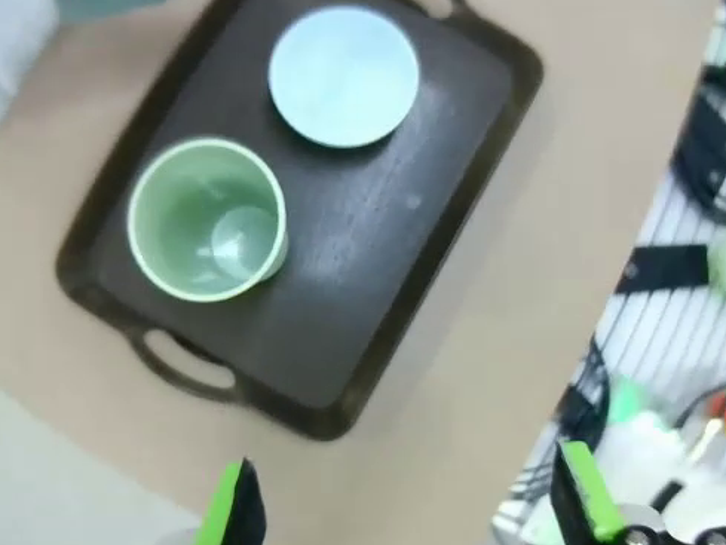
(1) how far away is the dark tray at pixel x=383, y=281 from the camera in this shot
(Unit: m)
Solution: Roughly 0.445 metres.
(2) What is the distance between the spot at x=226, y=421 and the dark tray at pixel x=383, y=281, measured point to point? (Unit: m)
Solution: Roughly 0.177 metres.
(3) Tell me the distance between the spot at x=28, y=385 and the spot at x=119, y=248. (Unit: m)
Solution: Roughly 0.158 metres.
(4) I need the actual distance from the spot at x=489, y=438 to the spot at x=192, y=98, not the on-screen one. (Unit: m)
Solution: Roughly 0.395 metres.
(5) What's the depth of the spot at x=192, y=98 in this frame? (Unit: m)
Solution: Roughly 0.440 metres.
